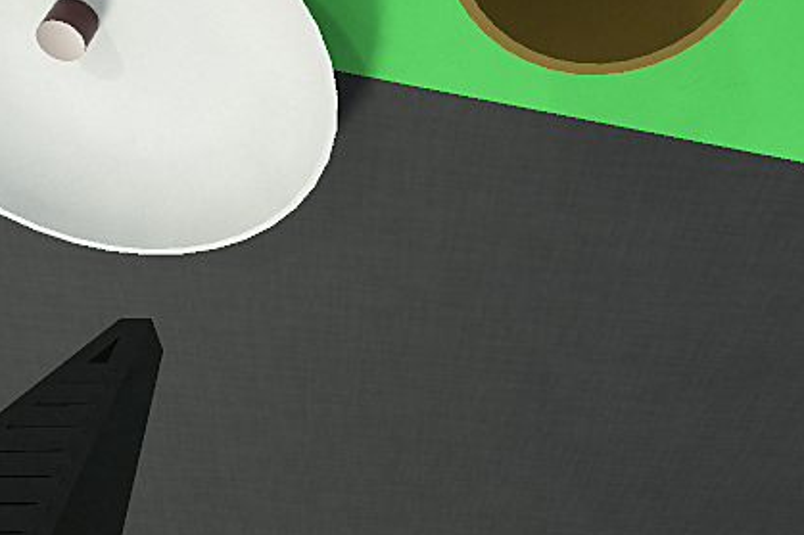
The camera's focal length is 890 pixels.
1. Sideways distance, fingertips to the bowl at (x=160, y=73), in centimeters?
Left by 12.5 cm.
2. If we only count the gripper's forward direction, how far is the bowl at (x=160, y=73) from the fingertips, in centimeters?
20.3 cm.
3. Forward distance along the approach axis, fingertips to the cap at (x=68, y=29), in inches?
7.4 in.
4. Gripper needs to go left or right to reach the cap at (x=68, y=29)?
Left.
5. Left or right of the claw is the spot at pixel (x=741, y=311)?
Right.
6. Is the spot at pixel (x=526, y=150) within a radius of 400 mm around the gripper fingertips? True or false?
True.
